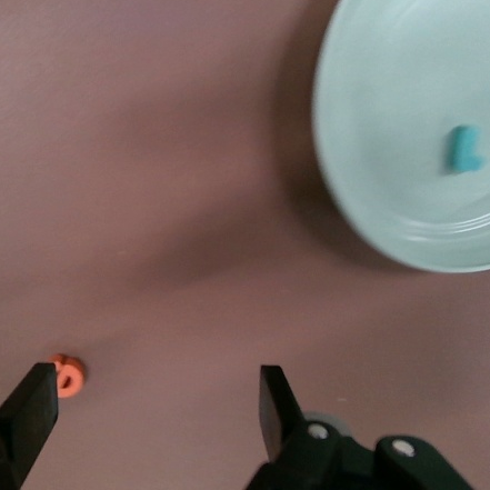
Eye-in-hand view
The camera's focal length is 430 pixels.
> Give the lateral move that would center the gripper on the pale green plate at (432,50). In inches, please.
right: 5.5 inches
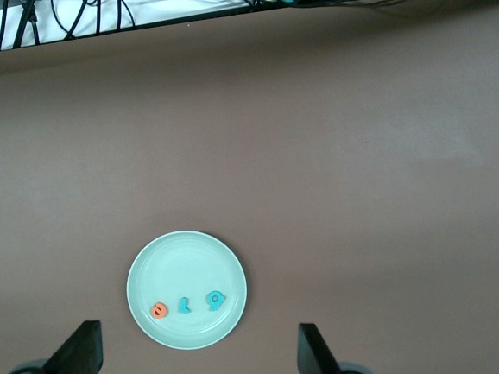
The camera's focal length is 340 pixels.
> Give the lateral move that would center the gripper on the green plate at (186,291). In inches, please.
left: 2.0 inches
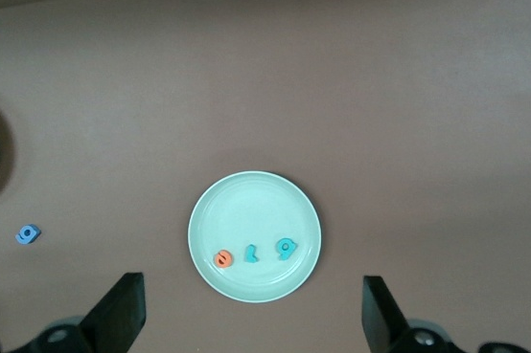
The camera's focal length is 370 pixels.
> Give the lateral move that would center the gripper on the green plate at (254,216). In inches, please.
left: 1.1 inches
